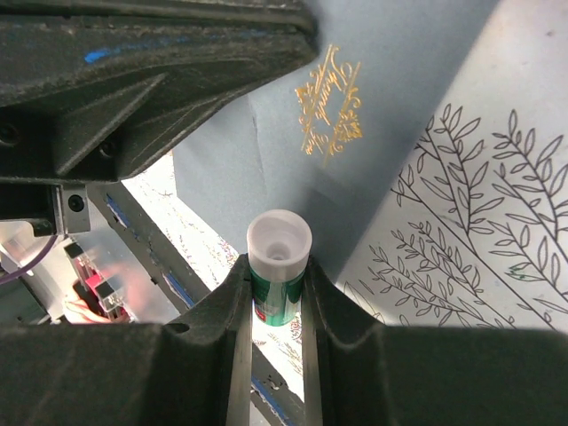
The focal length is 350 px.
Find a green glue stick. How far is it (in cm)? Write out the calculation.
Location: (279, 235)
Opposite edges: (251, 270), (305, 265)
Apparent size = √((305 − 251)² + (270 − 265)²) = 54 px
True size ≈ 1.8 cm
Distance = focal length × true size ÷ apparent size = 350 × 1.8 ÷ 54 = 11.7 cm
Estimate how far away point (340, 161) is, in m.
0.11
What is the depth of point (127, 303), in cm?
64.5
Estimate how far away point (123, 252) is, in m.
0.42
